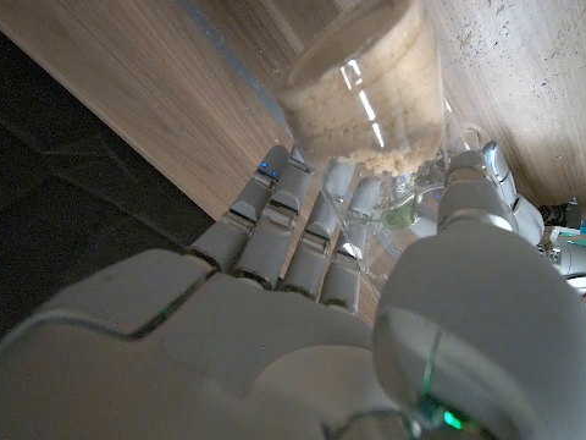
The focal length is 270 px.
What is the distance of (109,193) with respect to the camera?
48.6 centimetres

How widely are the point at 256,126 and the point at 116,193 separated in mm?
260

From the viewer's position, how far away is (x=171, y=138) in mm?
491

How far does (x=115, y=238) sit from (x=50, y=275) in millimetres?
86

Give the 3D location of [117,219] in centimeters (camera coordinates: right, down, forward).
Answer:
(-27.5, 0.0, 47.7)

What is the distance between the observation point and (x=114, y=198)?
487mm

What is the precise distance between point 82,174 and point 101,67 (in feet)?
0.49

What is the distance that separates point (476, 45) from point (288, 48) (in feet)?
0.72

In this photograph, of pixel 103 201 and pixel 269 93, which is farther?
pixel 103 201

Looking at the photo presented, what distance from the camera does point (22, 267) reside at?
383 millimetres

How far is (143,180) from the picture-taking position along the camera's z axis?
1.746ft

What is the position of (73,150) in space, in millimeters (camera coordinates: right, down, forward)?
(-339, -99, 482)

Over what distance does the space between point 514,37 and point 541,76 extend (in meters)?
0.06

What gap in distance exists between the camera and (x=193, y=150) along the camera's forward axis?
492mm

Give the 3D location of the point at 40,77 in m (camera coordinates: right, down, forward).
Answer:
(-0.388, -0.204, 0.489)

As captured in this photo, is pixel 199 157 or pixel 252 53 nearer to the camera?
pixel 252 53

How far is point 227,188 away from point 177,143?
0.10 metres

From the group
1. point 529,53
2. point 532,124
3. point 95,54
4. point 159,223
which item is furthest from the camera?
point 159,223

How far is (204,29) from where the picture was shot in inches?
14.60

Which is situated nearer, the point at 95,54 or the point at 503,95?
the point at 503,95

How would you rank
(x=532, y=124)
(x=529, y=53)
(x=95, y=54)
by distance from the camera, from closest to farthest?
(x=529, y=53) < (x=532, y=124) < (x=95, y=54)

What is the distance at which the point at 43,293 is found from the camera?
38.2cm

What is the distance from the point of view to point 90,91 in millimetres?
480
